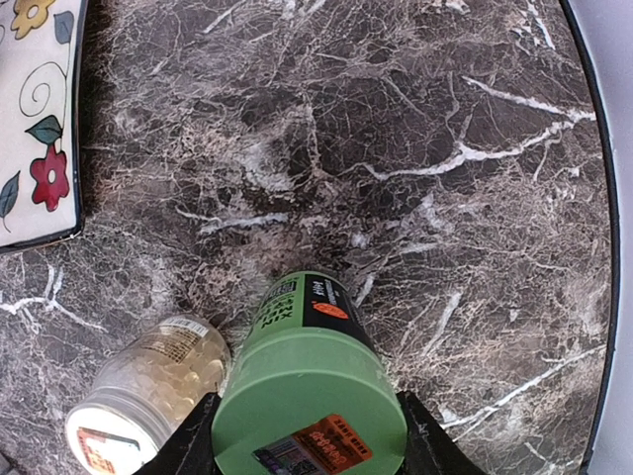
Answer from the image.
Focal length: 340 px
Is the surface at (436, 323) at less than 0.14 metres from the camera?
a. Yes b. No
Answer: b. No
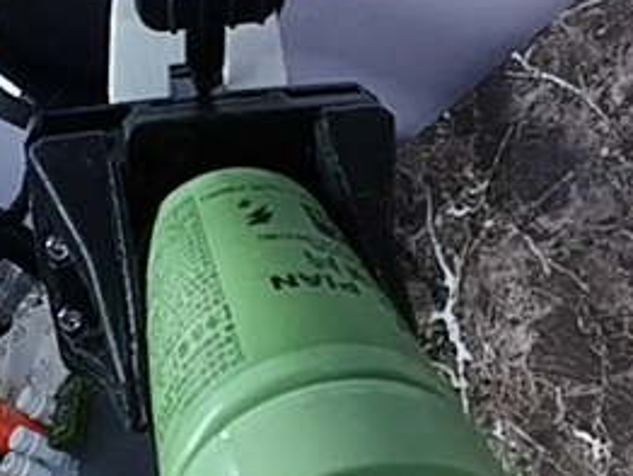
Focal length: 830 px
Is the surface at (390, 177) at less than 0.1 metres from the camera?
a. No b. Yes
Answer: a. No
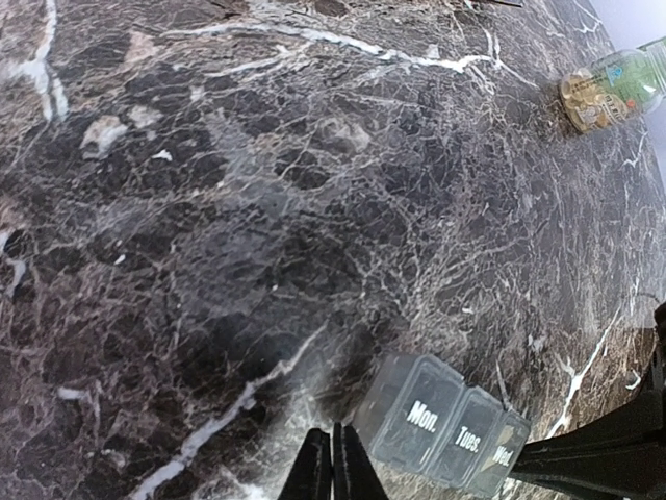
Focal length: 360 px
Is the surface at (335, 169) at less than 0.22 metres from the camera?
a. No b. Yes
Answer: b. Yes
